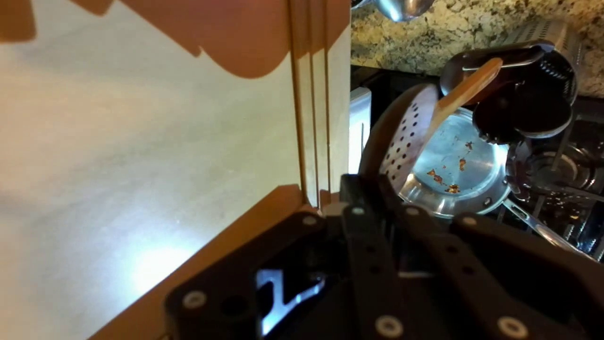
Input: For this image, determine the depth of the spot at pixel x=440, y=231. Report lengths in inches. Digits only.
Output: 4.3
Input: Where along the depth axis is the spot at pixel x=379, y=29, counting from the camera (inches)? Digits only.
Output: 29.1
Input: If you stretched a string from the spot at pixel x=579, y=187 straight to the spot at pixel x=431, y=209, how long would it be (inches)? Digits only.
Output: 11.0
Input: Find out if the spot at pixel x=579, y=187 is farther than 61 inches from the camera
(yes/no)
Output: No
